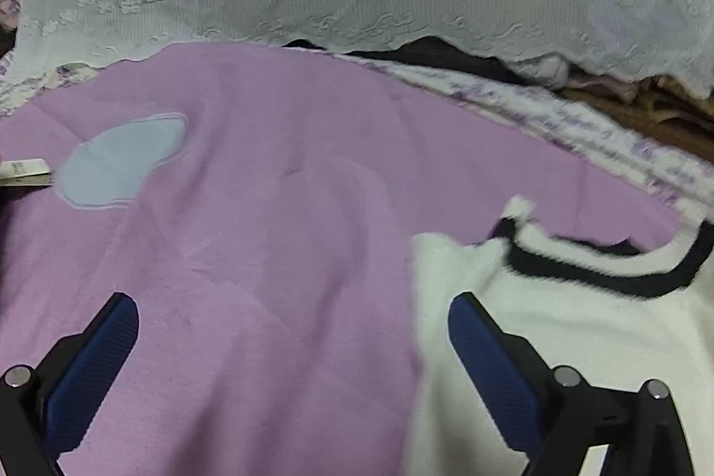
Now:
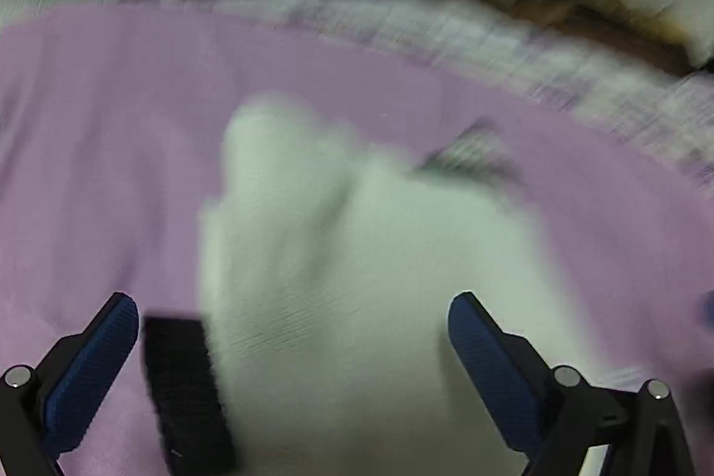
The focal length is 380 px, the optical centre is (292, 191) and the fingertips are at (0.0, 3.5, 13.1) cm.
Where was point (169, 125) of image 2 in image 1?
[361, 163]
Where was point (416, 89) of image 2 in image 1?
[560, 169]
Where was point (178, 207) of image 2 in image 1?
[376, 235]
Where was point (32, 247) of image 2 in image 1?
[240, 247]
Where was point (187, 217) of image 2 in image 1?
[387, 246]
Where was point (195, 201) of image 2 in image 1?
[392, 233]
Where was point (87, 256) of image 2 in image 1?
[298, 264]
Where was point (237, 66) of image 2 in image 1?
[415, 124]
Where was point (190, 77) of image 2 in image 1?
[377, 128]
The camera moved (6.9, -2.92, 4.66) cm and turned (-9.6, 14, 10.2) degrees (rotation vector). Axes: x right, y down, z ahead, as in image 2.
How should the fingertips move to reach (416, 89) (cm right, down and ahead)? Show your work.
Same point in image 1: (560, 169)
Lens distortion: too large to triangulate
Estimated depth ~ 31.5 cm
Right of the camera ~ 11.0 cm
Down from the camera ~ -9.0 cm
Offset = (right, down, depth) - fingertips = (11.0, -9.0, 31.5) - (0.0, 3.5, 13.1) = (11.0, -12.5, 18.4) cm
Between the fingers? no
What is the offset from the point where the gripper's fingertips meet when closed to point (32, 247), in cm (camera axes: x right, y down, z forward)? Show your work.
Same point in image 1: (240, 247)
Lens distortion: too large to triangulate
Estimated depth ~ 19.2 cm
Right of the camera ~ -16.1 cm
Down from the camera ~ 3.5 cm
Offset = (right, down, depth) - fingertips = (-16.1, 3.5, 19.2) - (0.0, 3.5, 13.1) = (-16.1, 0.0, 6.1) cm
Between the fingers? no
